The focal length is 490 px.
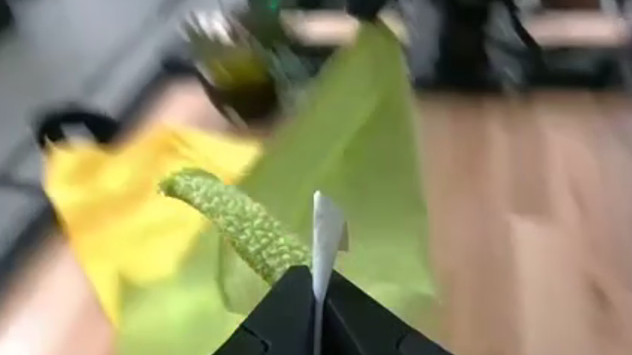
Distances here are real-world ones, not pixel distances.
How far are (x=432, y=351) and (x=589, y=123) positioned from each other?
498mm

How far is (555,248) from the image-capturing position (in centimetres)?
38.1

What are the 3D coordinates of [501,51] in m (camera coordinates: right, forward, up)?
(0.197, 0.545, 0.135)

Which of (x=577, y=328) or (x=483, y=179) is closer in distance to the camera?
(x=577, y=328)

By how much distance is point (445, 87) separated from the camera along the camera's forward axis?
1.796 feet

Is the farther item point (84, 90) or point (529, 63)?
point (84, 90)

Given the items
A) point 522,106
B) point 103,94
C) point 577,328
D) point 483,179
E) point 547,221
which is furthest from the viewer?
point 103,94

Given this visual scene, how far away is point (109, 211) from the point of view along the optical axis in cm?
42.4

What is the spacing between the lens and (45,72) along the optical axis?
2.631m

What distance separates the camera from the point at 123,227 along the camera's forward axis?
1.368 ft

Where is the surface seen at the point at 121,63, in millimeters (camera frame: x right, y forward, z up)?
(-1075, 2625, 631)

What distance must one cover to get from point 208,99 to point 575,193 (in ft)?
1.304

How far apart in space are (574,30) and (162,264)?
1.600 feet

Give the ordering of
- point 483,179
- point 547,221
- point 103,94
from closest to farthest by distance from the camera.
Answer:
point 547,221 < point 483,179 < point 103,94

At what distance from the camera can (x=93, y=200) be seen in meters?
0.427

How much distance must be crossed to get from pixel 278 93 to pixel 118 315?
0.921 feet

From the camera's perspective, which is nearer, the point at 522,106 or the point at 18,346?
the point at 18,346

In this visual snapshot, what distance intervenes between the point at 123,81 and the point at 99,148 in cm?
216.2

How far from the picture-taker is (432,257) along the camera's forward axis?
380mm

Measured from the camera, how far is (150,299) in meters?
0.359

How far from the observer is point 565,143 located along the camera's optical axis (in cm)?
47.2

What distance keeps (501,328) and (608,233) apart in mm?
129

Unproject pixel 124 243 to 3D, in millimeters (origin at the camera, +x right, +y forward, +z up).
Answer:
(-165, 403, -57)
